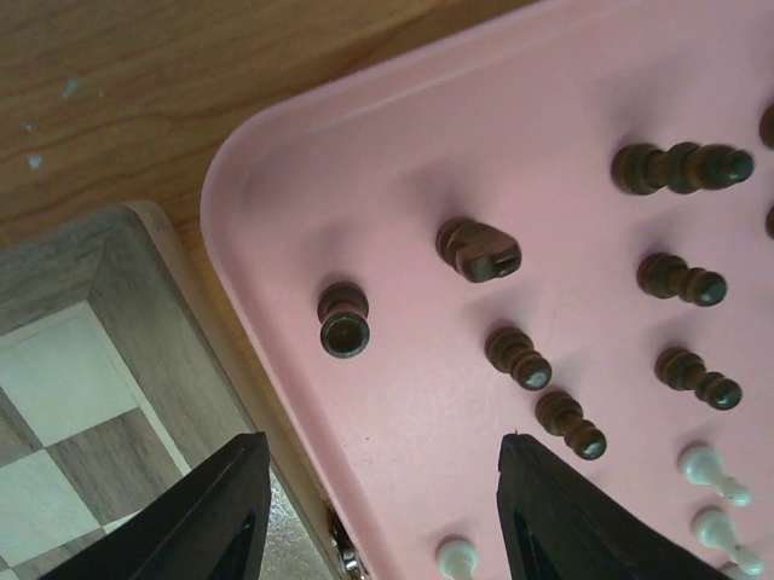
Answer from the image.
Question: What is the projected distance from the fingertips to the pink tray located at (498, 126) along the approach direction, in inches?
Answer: 3.4

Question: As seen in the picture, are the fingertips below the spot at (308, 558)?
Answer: no

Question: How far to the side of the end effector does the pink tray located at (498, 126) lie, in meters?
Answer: 0.036 to the right

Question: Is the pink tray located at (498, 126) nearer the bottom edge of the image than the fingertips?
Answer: no

